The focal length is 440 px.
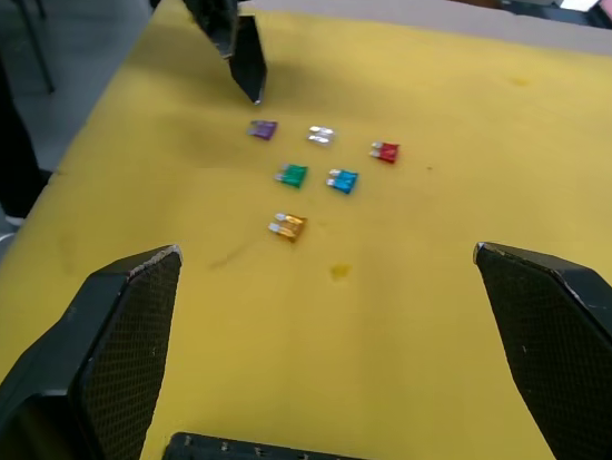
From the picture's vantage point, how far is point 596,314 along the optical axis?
6.7cm

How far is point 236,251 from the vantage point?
252mm

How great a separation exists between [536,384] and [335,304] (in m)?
0.16

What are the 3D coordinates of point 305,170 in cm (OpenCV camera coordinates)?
(-0.1, -4.0, 29.6)

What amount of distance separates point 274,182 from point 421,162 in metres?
0.12

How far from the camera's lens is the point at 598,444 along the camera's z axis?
0.07 m

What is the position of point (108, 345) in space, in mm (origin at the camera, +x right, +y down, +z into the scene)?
(-29, 17, 63)

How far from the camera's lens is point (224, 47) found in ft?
0.92

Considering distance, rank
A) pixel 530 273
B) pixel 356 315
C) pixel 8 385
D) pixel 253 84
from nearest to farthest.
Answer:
pixel 8 385 → pixel 530 273 → pixel 356 315 → pixel 253 84

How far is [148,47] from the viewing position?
1.185 feet

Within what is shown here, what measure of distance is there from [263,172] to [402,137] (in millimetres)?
118

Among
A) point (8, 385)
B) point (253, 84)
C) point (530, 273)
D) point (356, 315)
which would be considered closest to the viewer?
point (8, 385)

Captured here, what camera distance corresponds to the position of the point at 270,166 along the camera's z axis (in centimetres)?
29.7

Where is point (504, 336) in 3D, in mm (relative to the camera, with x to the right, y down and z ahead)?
(42, 23, 93)

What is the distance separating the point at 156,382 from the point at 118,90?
0.30 meters

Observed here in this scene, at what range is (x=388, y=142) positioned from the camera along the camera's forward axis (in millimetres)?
333

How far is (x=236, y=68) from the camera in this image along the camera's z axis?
0.32 meters

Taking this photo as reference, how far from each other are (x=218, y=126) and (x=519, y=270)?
0.866 ft

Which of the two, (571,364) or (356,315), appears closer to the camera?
(571,364)

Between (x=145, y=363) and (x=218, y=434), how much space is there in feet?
0.44

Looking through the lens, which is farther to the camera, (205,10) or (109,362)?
(205,10)

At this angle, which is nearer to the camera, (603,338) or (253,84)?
(603,338)

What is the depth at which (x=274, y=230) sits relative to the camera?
264 millimetres
